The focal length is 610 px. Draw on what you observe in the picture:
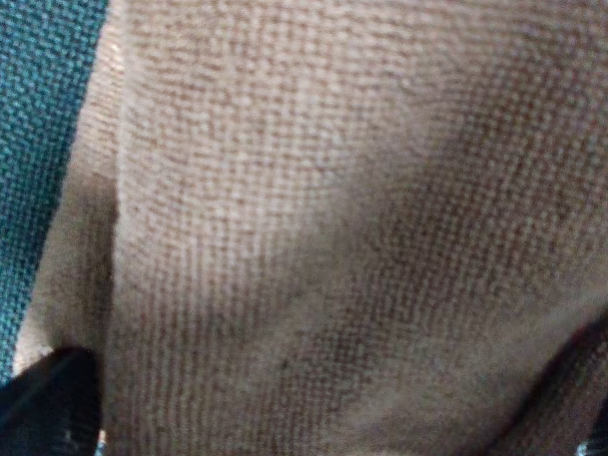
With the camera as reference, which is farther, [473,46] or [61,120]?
[61,120]

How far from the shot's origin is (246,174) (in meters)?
0.07

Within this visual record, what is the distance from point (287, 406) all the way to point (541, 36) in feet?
0.19

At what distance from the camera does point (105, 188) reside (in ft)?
0.30

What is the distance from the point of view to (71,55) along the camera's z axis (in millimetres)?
91

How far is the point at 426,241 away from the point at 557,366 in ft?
0.11

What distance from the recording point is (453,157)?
0.08 meters

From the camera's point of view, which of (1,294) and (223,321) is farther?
(1,294)

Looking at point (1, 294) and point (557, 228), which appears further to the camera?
point (1, 294)

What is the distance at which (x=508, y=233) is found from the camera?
76 mm

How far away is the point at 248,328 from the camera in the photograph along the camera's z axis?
80 millimetres

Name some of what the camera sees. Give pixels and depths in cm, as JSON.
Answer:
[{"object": "cloth", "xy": [320, 191], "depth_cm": 7.4}]

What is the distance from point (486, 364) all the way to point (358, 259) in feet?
0.08

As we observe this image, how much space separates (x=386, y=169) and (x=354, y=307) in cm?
2.1

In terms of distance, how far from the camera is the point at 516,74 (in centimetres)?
7.1

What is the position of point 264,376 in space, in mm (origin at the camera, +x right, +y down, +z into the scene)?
(-6, 21, 85)

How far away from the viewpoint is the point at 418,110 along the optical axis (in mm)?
73

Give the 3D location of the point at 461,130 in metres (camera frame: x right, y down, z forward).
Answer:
(0.019, -0.012, 0.074)
